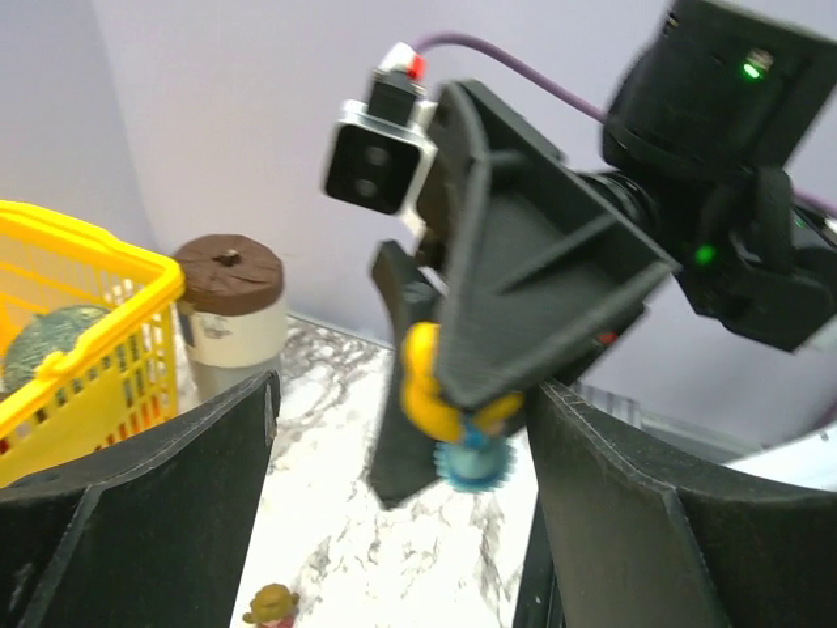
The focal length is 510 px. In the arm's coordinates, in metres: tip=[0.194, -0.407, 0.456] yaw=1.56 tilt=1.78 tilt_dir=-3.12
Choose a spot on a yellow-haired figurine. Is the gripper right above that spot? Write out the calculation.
Yellow-haired figurine: pixel (275, 607)
Going straight down, the gripper lands at: (394, 422)
Error right in the picture ≈ -0.077 m
Error up in the picture ≈ 0.089 m (as if seen from straight overhead; perspective puts the point's pixel below the landing spot)
Picture right, in the arm's axes = (cos(yaw), sin(yaw)) = (cos(1.56), sin(1.56)) = (0.011, 1.000)
Picture up, in the arm's axes = (-sin(yaw), cos(yaw)) = (-1.000, 0.011)
Move = error right × picture right + error up × picture up = -0.077 × (0.011, 1.000) + 0.089 × (-1.000, 0.011) = (-0.090, -0.076) m
New position = tip + move = (0.194, -0.407) + (-0.090, -0.076) = (0.104, -0.483) m
Distance to move = √((-0.090)² + (-0.076)²) = 0.118 m
Lined up (within 0.02 m)? 0.118 ≥ 0.02, so no
